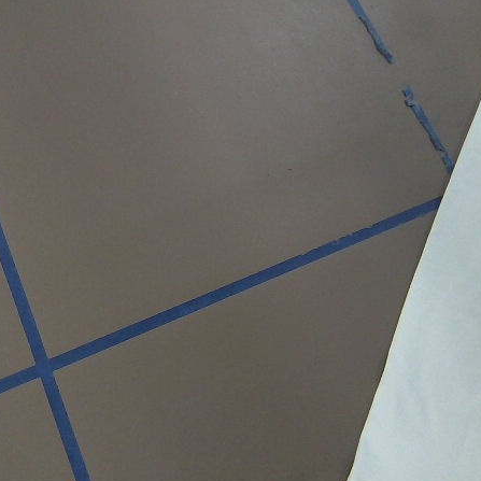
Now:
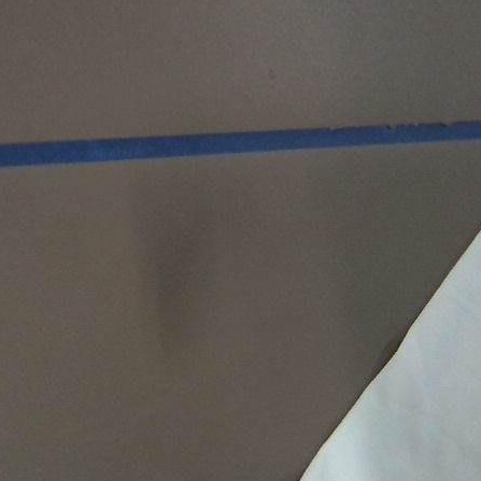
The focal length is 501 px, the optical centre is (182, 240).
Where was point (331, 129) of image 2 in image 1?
[304, 254]
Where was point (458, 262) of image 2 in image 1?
[406, 302]
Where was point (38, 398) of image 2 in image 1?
[196, 448]
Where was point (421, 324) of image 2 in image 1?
[396, 345]
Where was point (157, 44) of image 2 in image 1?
[197, 244]
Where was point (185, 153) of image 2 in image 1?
[230, 294]
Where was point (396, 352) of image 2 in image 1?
[387, 366]
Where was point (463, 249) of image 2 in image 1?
[406, 293]
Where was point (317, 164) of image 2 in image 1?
[303, 275]
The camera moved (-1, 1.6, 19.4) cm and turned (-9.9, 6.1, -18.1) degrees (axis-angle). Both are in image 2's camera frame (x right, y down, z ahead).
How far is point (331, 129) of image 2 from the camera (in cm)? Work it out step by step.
In image 1: (304, 254)
Lens distortion: small
Corrected for the turn = (304, 254) rotated by (9.9, -6.1, 18.1) degrees = (253, 197)
Parallax in x = 253 − 331 = -78 px
Pixels from centre = 253 − 182 = 71 px
Depth = (focal length × move right − pixels from centre × move ahead) ÷ parallax = (501 × (-1) − 71 × 19.4) ÷ (-78) = (-501 − 1377.4) ÷ (-78) = -1878.4 ÷ (-78) = 24.1 cm
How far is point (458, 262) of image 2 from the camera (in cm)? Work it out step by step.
In image 1: (406, 302)
Lens distortion: small
Corrected for the turn = (406, 302) rotated by (9.9, -6.1, 18.1) degrees = (327, 270)
Parallax in x = 327 − 458 = -131 px
Pixels from centre = 327 − 182 = 145 px
Depth = (focal length × move right − pixels from centre × move ahead) ÷ parallax = (501 × (-1) − 145 × 19.4) ÷ (-131) = (-501 − 2813) ÷ (-131) = -3314 ÷ (-131) = 25.3 cm
